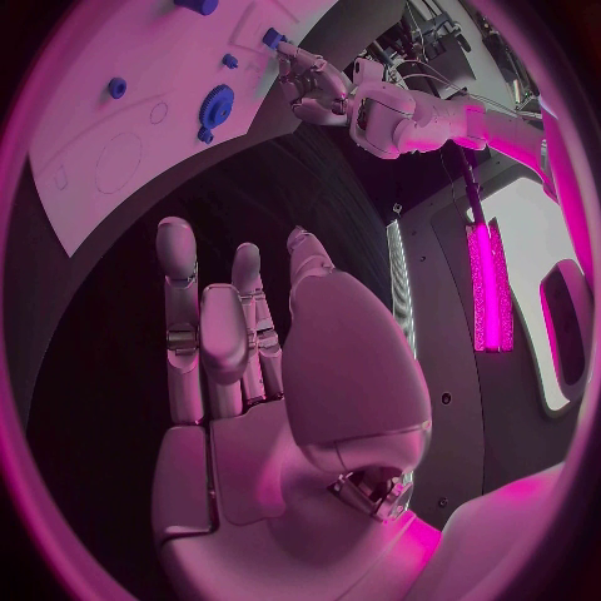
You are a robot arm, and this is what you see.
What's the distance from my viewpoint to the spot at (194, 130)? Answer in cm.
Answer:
about 17.9 cm
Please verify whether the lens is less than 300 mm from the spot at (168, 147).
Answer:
yes
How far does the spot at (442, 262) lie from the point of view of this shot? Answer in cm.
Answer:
about 164.6 cm
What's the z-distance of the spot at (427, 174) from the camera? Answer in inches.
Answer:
about 83.1 in
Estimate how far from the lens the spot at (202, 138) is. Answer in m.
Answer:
about 0.195 m
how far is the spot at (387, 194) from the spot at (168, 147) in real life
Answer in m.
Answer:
about 3.189 m
